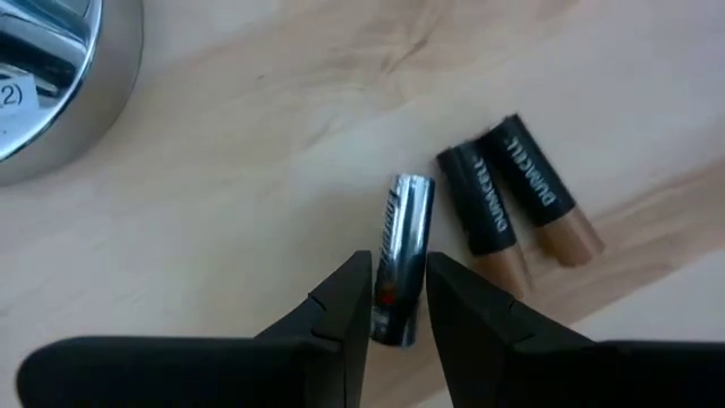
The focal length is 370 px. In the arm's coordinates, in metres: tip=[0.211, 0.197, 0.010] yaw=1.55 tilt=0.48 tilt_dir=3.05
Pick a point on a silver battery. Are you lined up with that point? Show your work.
Silver battery: pixel (403, 255)
Where the gripper would land: (399, 271)
Gap right in the picture: about 0.000 m
Gap up in the picture: about 0.004 m
Picture right, in the arm's axes = (cos(yaw), sin(yaw)) = (cos(1.55), sin(1.55)) = (0.021, 1.000)
Picture up, in the arm's axes = (-sin(yaw), cos(yaw)) = (-1.000, 0.021)
Move = gap right * picture right + gap up * picture up = 0.000 * (0.021, 1.000) + 0.004 * (-1.000, 0.021) = (-0.004, 0.000) m
Goal = tip + move = (0.211, 0.197) + (-0.004, 0.000) = (0.207, 0.197) m
Length of the move = sqrt((-0.004)^2 + 0.000^2) = 0.004 m
Lined up (within 0.02 m)? 0.004 < 0.02, so yes
